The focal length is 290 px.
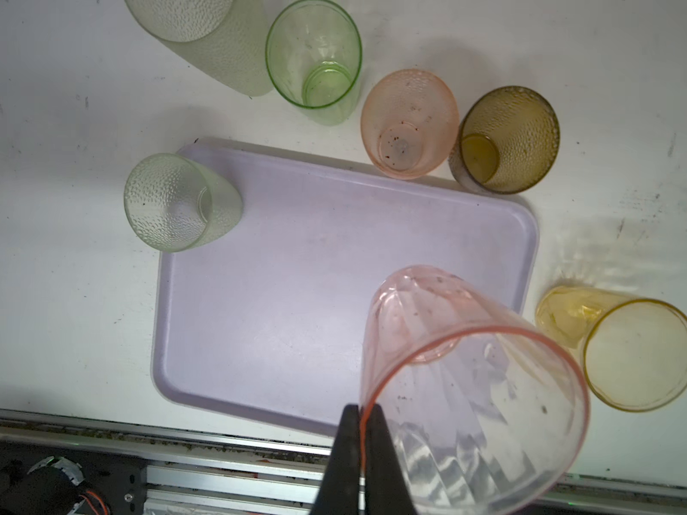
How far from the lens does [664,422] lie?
0.955ft

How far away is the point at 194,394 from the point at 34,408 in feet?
0.68

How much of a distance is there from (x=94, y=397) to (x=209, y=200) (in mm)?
307

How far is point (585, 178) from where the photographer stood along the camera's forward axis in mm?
271

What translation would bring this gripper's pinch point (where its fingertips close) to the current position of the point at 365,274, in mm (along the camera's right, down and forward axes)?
(19, -33, 213)

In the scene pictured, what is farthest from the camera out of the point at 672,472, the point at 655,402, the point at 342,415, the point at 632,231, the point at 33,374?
the point at 33,374

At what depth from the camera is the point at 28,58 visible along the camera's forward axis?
32.7 centimetres

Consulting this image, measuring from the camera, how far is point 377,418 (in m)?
0.09

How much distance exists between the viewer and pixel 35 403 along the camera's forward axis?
382 millimetres

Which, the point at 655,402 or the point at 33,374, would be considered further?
the point at 33,374

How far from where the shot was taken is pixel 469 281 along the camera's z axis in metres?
0.29

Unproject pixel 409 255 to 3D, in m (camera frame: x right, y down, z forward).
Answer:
(0.070, -0.002, 0.300)

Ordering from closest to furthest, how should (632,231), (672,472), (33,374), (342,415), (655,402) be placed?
(342,415), (655,402), (632,231), (672,472), (33,374)

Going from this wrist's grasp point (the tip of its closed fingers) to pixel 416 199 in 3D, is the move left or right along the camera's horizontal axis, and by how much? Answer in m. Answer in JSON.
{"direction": "right", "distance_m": 0.070}

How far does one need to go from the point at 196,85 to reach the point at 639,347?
0.46 metres

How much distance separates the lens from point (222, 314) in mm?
334

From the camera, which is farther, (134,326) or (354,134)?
(134,326)

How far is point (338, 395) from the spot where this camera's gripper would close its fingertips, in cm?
25.4

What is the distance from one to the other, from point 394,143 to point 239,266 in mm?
204

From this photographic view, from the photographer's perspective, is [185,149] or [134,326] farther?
[134,326]

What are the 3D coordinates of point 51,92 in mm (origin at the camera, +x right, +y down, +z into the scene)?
(-310, -165, 329)

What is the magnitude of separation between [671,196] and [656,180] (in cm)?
2.2

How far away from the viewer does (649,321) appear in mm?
201

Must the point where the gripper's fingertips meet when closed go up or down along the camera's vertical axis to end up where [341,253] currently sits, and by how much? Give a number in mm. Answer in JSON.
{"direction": "up", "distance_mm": 53}

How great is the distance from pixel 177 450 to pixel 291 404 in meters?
0.16

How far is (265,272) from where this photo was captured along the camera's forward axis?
12.65 inches

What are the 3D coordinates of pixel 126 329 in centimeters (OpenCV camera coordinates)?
(-24.8, 7.7, 35.4)
